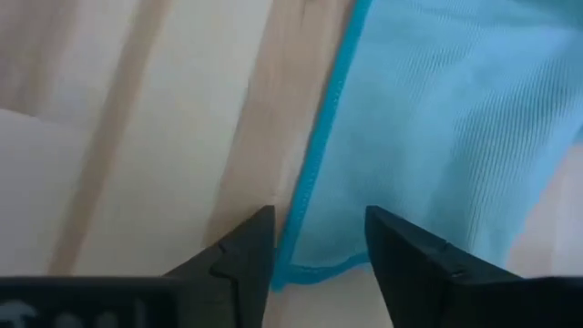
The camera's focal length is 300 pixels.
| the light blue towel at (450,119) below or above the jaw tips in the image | Above. |
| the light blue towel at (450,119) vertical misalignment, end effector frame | 1 inch up. |
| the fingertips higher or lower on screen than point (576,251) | Higher. |
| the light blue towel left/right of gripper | Right. |
